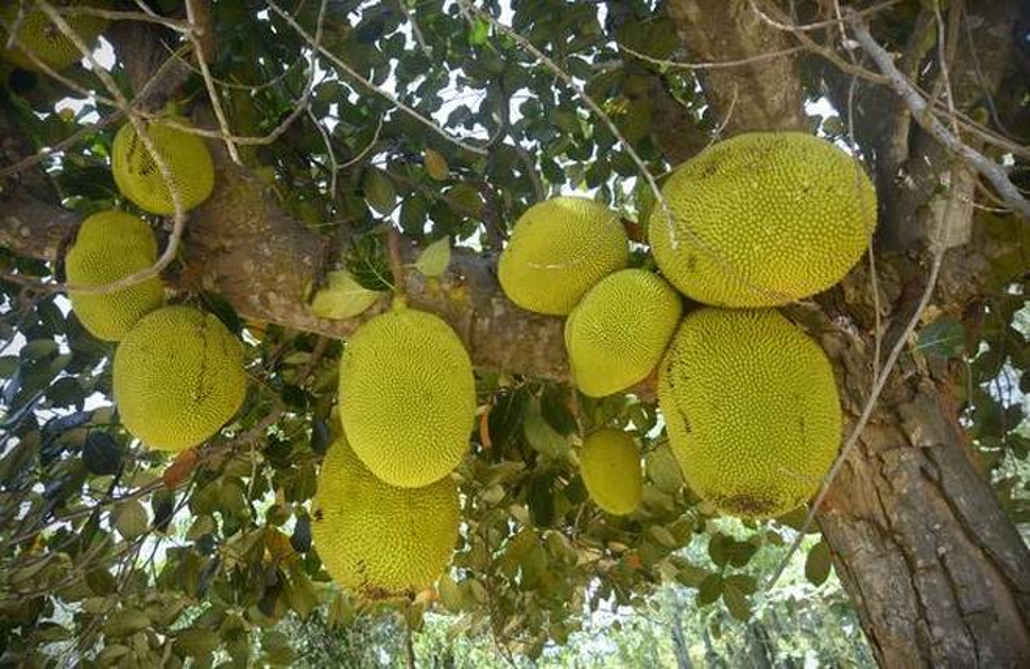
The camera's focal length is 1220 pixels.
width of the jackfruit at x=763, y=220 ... 0.31m
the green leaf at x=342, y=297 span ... 0.14m
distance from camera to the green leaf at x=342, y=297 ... 2.50m
